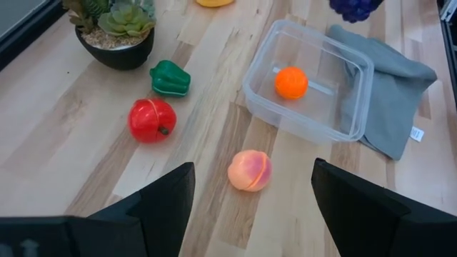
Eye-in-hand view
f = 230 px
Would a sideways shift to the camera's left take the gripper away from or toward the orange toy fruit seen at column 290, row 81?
away from
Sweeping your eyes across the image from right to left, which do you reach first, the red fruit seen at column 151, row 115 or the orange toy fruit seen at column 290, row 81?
the orange toy fruit
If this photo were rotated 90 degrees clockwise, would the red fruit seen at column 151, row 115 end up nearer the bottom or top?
top
